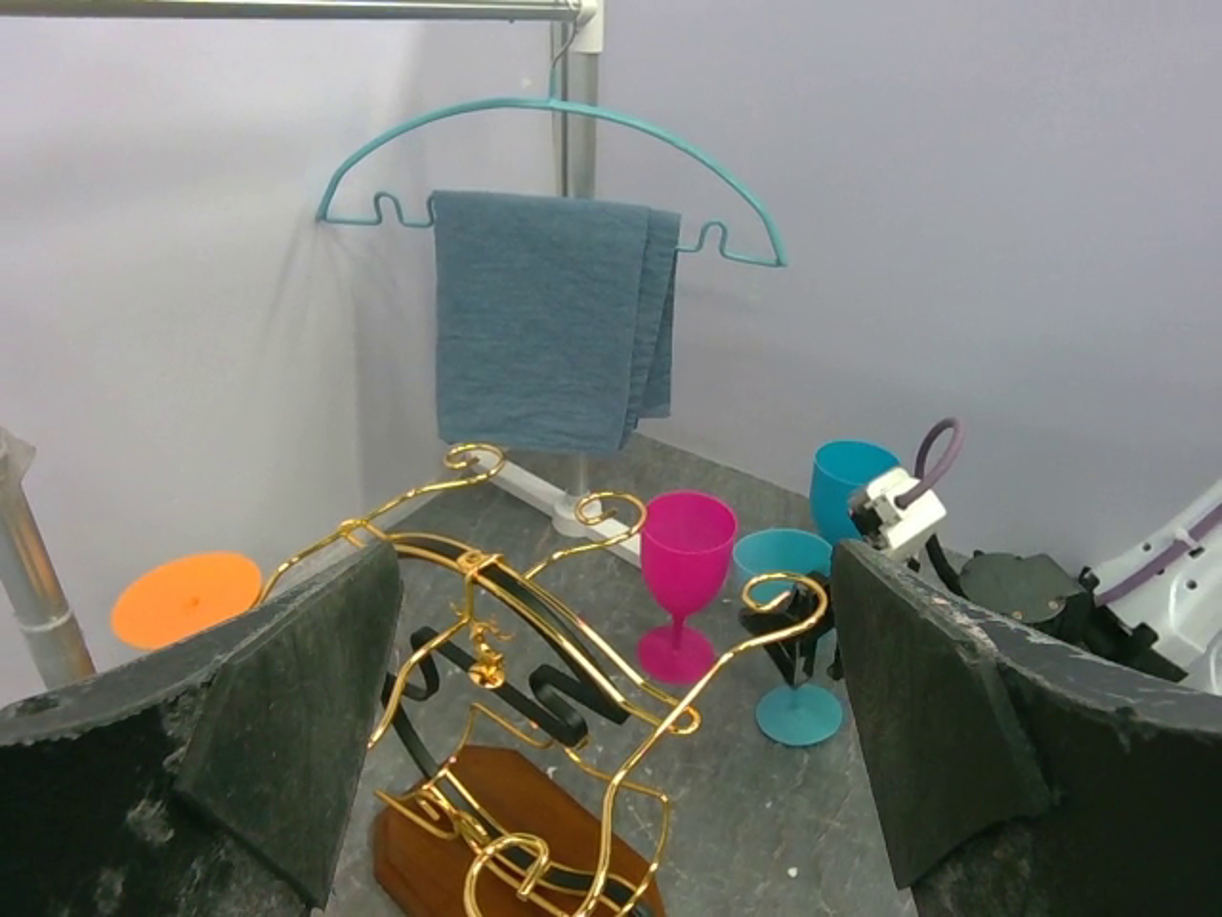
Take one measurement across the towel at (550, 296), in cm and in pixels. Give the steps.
True span ≈ 23.0 cm
Opposite edges: (543, 449), (556, 199)
Apparent span = √((556 − 543)² + (449 − 199)²) = 250 px
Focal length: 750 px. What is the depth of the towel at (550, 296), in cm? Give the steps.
Distance from the camera = focal length × true span ÷ apparent span = 750 × 23.0 ÷ 250 = 69.0 cm
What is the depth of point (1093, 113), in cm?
65.8
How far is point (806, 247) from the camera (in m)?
0.860
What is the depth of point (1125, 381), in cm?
73.8
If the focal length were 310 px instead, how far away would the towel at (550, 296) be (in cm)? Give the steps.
Distance from the camera = focal length × true span ÷ apparent span = 310 × 23.0 ÷ 250 = 28.5 cm
